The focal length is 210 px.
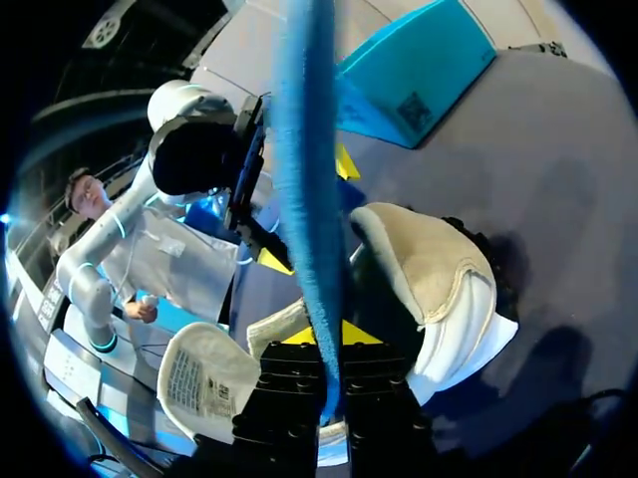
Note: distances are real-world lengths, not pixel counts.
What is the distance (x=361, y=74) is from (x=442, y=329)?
0.835 ft

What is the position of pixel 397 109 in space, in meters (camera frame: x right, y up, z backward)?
(0.080, 0.170, -0.214)

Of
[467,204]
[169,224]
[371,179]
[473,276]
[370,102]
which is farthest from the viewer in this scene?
[169,224]

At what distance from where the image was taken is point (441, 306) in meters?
0.066

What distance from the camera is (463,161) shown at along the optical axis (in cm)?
18.2

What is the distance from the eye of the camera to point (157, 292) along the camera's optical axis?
611 mm

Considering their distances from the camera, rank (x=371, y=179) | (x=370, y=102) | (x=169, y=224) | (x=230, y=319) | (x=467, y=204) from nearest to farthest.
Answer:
1. (x=467, y=204)
2. (x=370, y=102)
3. (x=371, y=179)
4. (x=230, y=319)
5. (x=169, y=224)

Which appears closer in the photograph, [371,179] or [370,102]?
[370,102]

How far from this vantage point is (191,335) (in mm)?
91

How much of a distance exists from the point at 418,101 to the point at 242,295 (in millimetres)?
615

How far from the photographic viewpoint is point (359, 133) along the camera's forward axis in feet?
1.373

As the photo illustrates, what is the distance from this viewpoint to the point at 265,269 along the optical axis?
49.8 cm

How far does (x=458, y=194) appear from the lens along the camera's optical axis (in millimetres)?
175

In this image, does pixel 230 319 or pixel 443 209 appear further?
pixel 230 319

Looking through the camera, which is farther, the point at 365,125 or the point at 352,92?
the point at 365,125

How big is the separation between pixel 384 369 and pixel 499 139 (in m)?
0.236

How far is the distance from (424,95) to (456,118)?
5.3 cm

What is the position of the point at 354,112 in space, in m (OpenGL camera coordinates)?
(0.033, 0.213, -0.287)

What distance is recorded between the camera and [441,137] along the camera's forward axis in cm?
22.1

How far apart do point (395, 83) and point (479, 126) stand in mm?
115

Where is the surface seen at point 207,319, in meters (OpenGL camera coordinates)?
(-0.519, -0.307, -0.716)

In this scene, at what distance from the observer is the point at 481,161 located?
0.162 m

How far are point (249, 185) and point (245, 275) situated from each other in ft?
1.710
